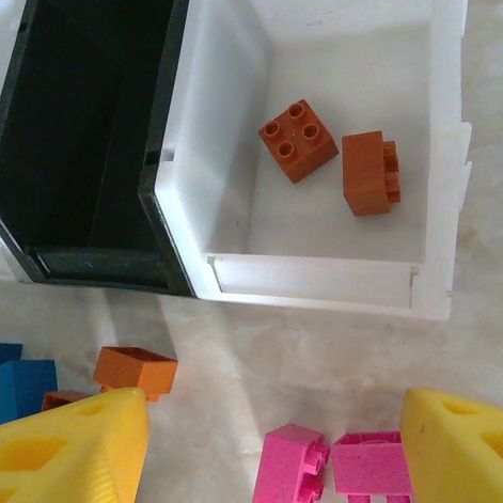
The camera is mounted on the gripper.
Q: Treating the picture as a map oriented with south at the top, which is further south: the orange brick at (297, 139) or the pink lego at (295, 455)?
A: the orange brick
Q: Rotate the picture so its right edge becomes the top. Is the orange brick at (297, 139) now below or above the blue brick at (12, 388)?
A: above
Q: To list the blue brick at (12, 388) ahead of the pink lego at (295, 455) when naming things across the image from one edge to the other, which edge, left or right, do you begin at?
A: left
